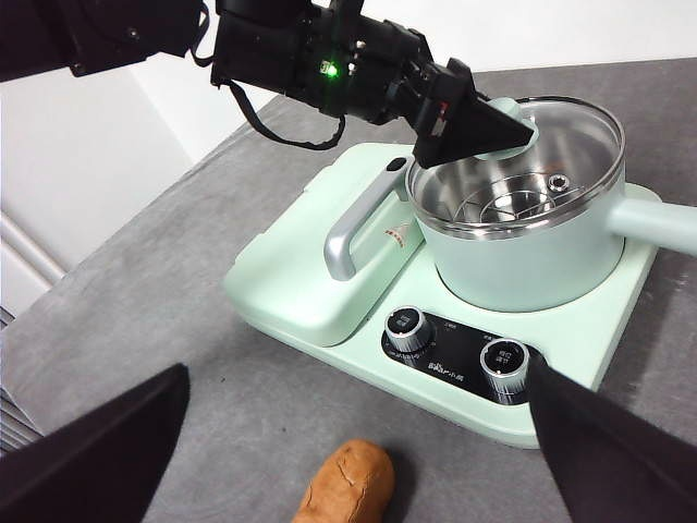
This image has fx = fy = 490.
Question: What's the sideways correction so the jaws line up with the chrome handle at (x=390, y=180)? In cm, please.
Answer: 3.0 to the right

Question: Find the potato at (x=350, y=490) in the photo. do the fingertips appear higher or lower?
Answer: Higher

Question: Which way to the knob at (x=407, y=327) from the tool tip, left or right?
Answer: right

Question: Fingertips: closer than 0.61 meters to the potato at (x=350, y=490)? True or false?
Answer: True

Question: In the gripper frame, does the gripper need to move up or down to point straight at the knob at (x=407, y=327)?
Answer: down

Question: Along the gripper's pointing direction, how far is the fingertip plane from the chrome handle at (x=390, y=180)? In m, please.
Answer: 0.337

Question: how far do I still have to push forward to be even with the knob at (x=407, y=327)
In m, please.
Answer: 0.233

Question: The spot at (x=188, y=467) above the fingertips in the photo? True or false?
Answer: False

